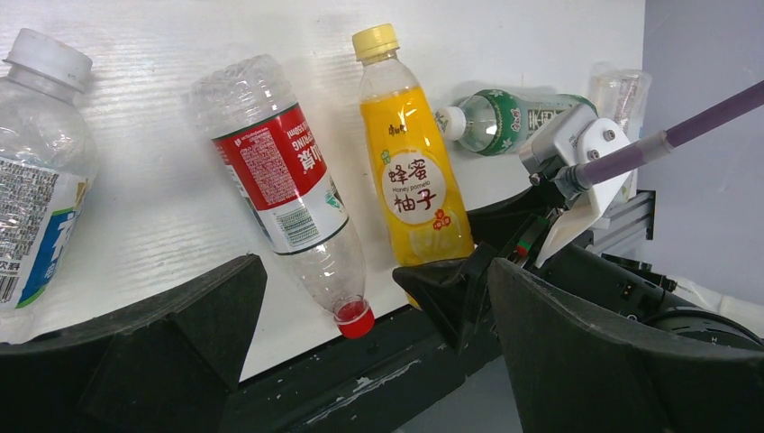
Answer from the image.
Prompt: How wide does the hand have to open to take the bottle at <245, 107>?
Response: 59 mm

Prompt: how long the bottle at <245, 107> in real life
Response: 222 mm

Prompt: how far away is the yellow cap at <375, 41> from the camera in this shot
Response: 265 mm

Prompt: How much distance lies between the bottle at <245, 107> and the white cap at <38, 53>, point to point?
Response: 97 mm

